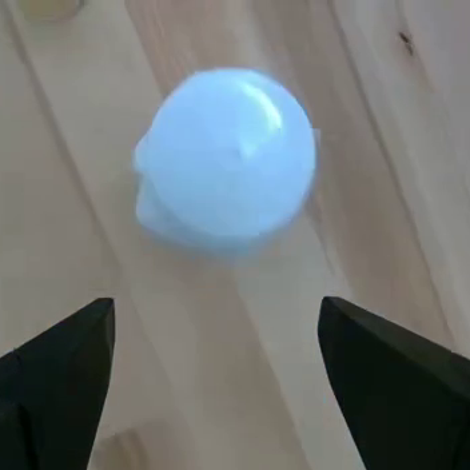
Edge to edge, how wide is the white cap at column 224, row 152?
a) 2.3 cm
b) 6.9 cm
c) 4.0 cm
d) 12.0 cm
c
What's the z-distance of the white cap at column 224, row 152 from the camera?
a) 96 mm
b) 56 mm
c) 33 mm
a
